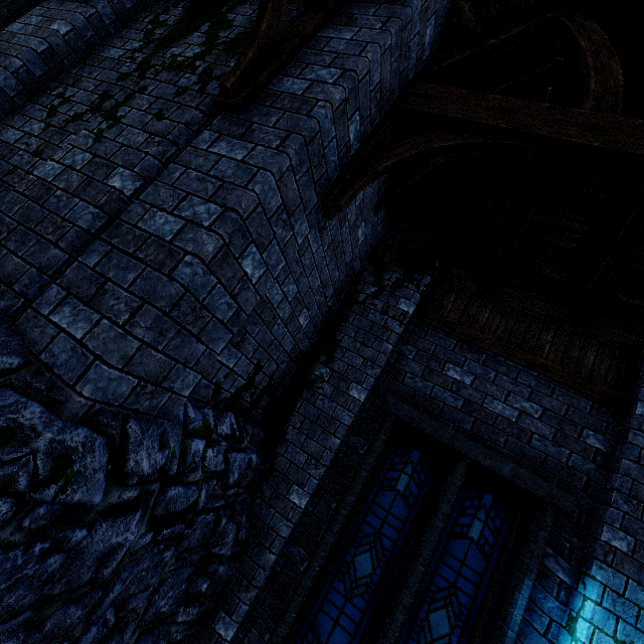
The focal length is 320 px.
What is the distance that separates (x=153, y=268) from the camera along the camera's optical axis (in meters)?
1.90

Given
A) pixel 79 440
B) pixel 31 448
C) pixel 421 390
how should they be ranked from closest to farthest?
pixel 31 448
pixel 79 440
pixel 421 390

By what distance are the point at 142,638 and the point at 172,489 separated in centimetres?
181

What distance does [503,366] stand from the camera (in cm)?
450

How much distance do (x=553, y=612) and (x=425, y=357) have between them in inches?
118

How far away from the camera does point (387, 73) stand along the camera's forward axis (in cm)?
280

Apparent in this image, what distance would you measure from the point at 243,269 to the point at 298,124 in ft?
3.56

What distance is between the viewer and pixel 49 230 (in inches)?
86.5

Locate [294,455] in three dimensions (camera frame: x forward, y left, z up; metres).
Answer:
(4.18, 0.36, -1.73)

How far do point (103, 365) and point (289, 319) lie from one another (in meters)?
2.34

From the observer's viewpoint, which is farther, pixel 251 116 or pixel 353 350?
pixel 353 350

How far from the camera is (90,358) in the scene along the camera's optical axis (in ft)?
5.57

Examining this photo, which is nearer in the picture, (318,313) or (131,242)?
(131,242)

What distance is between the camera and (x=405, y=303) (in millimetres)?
4840

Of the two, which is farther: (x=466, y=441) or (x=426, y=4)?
(x=466, y=441)

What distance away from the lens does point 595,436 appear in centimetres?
398

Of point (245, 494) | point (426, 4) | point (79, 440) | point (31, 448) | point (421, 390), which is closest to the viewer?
point (31, 448)

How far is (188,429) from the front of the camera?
2594 millimetres

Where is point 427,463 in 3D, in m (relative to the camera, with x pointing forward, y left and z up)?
(4.46, -1.46, -1.96)

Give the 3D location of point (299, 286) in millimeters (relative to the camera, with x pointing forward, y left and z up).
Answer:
(3729, 262, 414)

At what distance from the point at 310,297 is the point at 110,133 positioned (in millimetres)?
2490

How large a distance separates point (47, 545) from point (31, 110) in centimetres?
445

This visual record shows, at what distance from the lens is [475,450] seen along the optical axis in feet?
13.1
